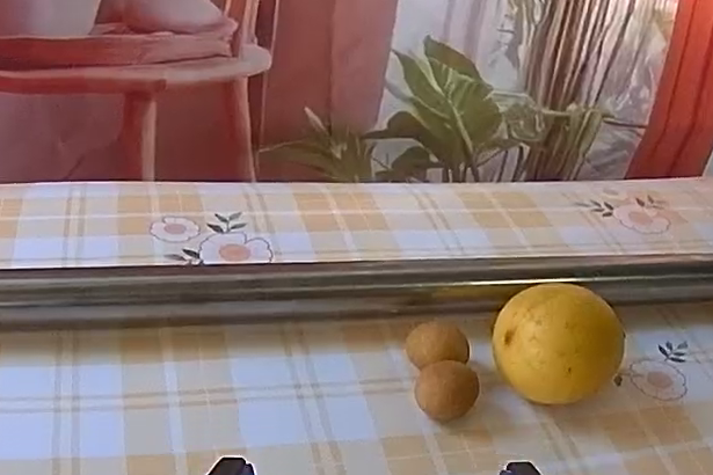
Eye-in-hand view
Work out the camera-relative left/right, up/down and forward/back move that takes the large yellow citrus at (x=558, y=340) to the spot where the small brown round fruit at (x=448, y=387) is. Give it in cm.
left 4.7 cm / down 2.0 cm / forward 0.4 cm
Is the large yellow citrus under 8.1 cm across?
yep
